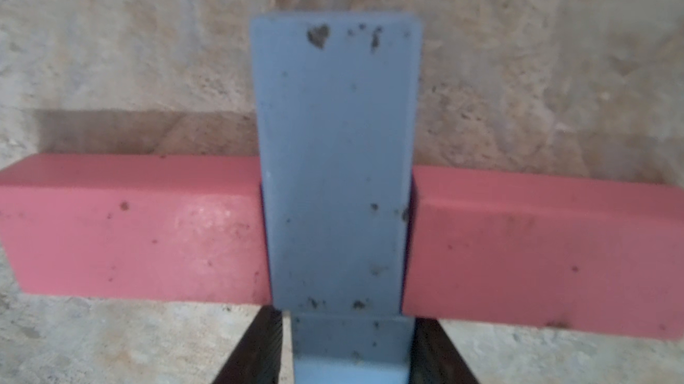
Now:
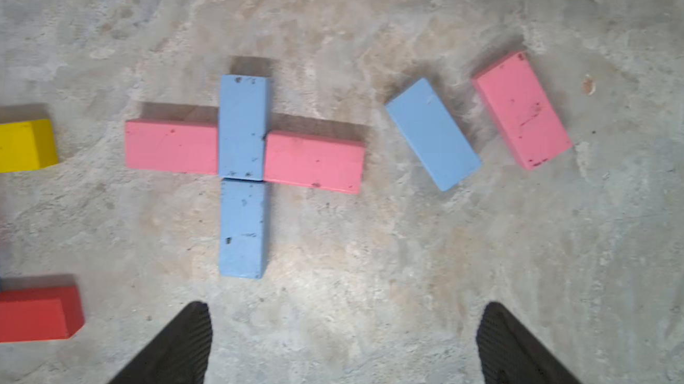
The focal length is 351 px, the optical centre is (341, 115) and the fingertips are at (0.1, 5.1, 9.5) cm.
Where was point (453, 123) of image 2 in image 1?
out of view
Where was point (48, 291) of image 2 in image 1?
out of view
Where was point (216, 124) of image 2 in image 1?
[254, 166]
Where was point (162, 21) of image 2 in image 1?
out of view
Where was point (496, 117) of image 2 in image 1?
out of view
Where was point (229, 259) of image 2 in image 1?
out of view
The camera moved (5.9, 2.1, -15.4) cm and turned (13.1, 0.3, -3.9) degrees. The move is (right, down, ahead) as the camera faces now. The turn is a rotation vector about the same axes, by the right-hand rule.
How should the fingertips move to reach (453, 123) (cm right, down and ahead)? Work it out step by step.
Match in image 1: out of view, so can't triangulate
Depth ≈ 20.7 cm
Right of the camera = (x − centre x) × depth / focal length = (453 − 341) × 20.7 / 351 = 6.6 cm
Down from the camera = (y − centre y) × depth / focal length = (123 − 115) × 20.7 / 351 = 0.5 cm
Offset = (right, down, depth) − fingertips = (6.6, 0.5, 20.7) − (0.1, 5.1, 9.5) = (6.5, -4.6, 11.2) cm
Would closing now pinch that exact spot? no
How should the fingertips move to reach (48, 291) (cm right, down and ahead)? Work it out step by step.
Match in image 1: out of view, so can't triangulate
Depth ≈ 25.1 cm
Right of the camera ≈ -21.0 cm
Down from the camera ≈ 11.7 cm
Offset = (right, down, depth) − fingertips = (-21.0, 11.7, 25.1) − (0.1, 5.1, 9.5) = (-21.1, 6.6, 15.6) cm
Would closing now pinch that exact spot? no
